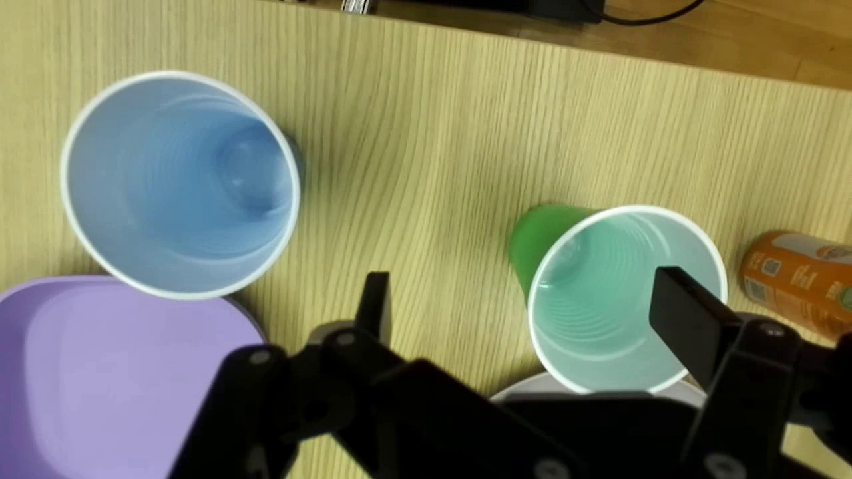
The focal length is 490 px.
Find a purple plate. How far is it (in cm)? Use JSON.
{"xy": [127, 379], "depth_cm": 33.6}
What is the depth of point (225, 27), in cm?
29.5
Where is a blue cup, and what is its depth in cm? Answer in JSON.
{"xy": [180, 186], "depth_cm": 26.9}
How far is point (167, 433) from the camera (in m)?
0.345
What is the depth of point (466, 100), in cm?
31.0
